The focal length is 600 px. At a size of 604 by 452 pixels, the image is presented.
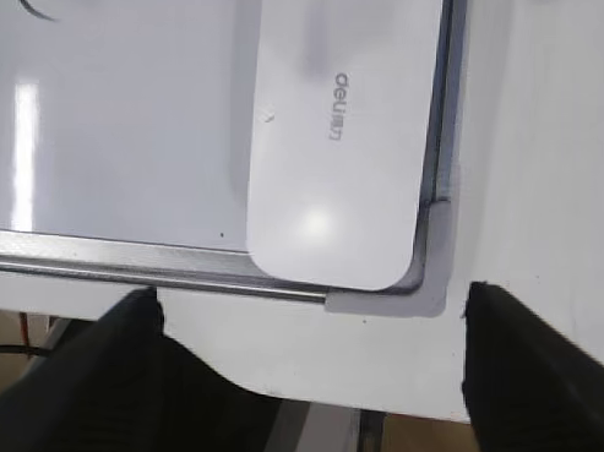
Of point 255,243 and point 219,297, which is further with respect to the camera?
point 219,297

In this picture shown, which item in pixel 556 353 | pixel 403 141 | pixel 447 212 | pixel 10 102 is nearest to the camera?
pixel 556 353

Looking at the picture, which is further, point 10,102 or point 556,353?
point 10,102

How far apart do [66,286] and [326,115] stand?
0.482 ft

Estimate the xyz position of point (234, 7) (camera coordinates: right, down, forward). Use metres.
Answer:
(-0.027, -0.087, 0.239)

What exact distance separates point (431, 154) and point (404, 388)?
10.5cm

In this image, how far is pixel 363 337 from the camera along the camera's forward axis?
0.266 metres

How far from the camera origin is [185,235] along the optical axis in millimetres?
258

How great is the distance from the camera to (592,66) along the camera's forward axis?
0.229 meters

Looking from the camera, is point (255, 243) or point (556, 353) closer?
point (556, 353)

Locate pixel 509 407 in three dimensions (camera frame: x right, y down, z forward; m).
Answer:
(0.033, 0.029, 0.098)

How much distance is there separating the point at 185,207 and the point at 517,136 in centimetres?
14.0

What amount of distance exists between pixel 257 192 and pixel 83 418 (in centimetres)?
13.9

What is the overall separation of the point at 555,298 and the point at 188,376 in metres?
0.170

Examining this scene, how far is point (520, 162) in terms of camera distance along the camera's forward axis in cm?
24.1

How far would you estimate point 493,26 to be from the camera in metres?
0.232

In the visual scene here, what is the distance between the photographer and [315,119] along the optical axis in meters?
0.208

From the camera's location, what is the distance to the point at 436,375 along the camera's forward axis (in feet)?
0.867

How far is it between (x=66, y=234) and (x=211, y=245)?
0.213ft

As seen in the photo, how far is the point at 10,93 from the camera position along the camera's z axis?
259 millimetres

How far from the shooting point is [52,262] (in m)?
0.269

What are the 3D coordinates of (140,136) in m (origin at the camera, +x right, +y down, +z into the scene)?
(-0.068, -0.038, 0.254)

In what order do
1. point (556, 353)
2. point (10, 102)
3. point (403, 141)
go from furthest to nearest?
1. point (10, 102)
2. point (403, 141)
3. point (556, 353)
